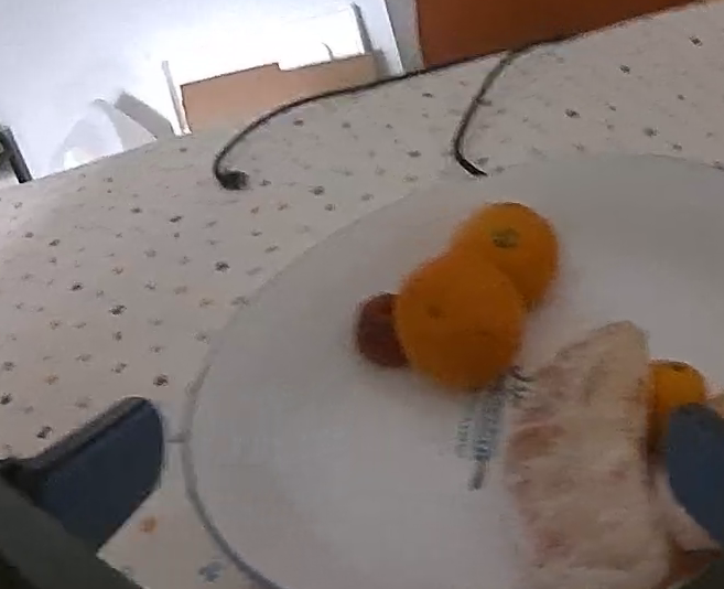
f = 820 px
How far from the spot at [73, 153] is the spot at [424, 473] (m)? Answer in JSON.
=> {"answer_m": 1.610}
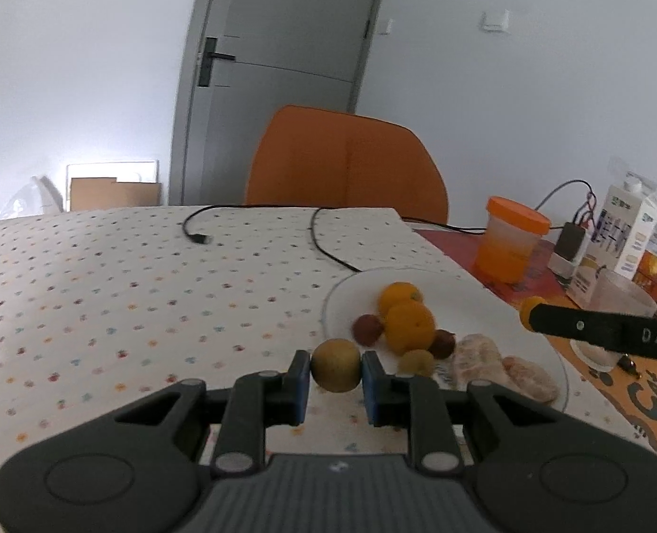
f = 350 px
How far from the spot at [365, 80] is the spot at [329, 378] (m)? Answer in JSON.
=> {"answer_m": 1.753}
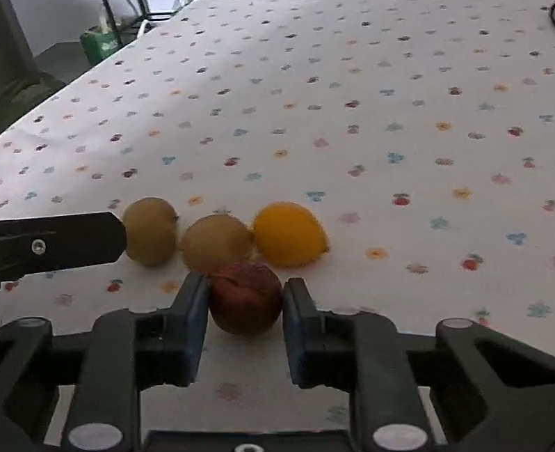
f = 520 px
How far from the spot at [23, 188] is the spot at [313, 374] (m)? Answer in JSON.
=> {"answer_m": 0.245}
